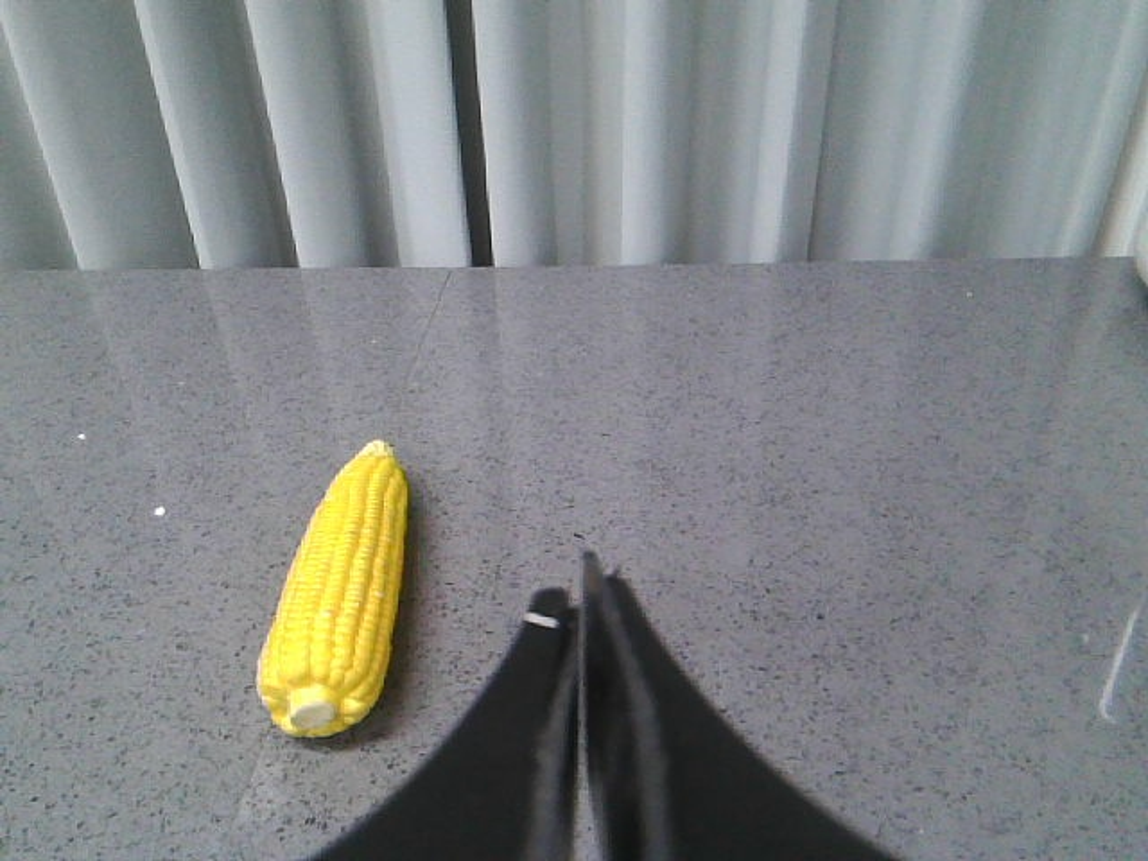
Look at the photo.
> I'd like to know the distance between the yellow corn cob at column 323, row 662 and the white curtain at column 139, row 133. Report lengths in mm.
579
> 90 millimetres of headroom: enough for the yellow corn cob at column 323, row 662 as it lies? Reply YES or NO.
YES
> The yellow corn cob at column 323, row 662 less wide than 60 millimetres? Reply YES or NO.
YES
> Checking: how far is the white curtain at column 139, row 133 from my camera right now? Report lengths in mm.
740
